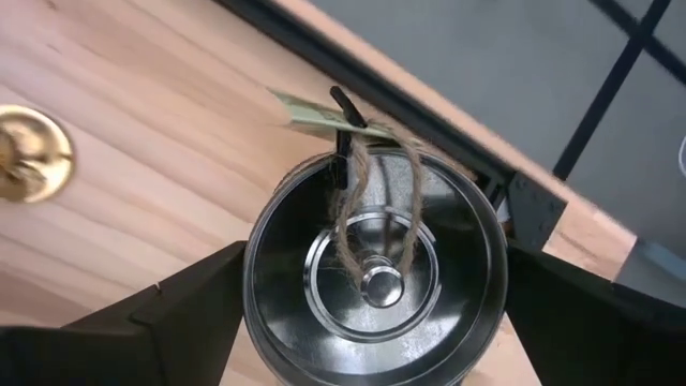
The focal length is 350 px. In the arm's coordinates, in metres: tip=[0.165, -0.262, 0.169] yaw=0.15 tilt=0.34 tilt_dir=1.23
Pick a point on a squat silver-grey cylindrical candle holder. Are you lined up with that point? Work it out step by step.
Squat silver-grey cylindrical candle holder: at (375, 273)
Where the gripper would land: (373, 253)
Gap right in the picture ≈ -0.004 m
Gap up in the picture ≈ -0.001 m
Picture right, in the arm's axes = (cos(yaw), sin(yaw)) = (cos(0.15), sin(0.15)) = (0.989, 0.149)
Picture up, in the arm's axes = (-sin(yaw), cos(yaw)) = (-0.149, 0.989)
Move = gap right * picture right + gap up * picture up = -0.004 * (0.989, 0.149) + (-0.001) * (-0.149, 0.989) = (-0.004, -0.002) m
New position = tip + move = (0.165, -0.262) + (-0.004, -0.002) = (0.161, -0.264) m
Distance to move = sqrt((-0.004)^2 + (-0.002)^2) = 0.004 m
Lined up (within 0.02 m)? 0.004 < 0.02, so yes
